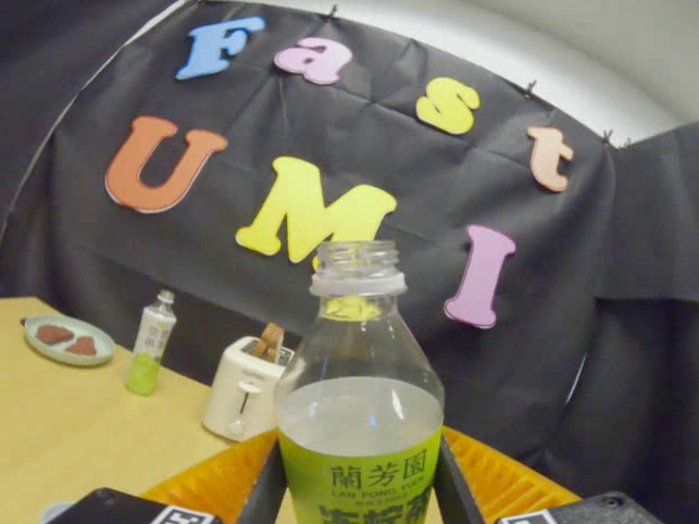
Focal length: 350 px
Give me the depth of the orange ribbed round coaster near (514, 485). About 7.8 cm
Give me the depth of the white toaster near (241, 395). About 46.3 cm
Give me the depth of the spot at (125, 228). About 72.0 cm
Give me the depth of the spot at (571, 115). About 102.5 cm
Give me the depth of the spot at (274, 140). About 81.6 cm
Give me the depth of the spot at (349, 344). About 10.6 cm
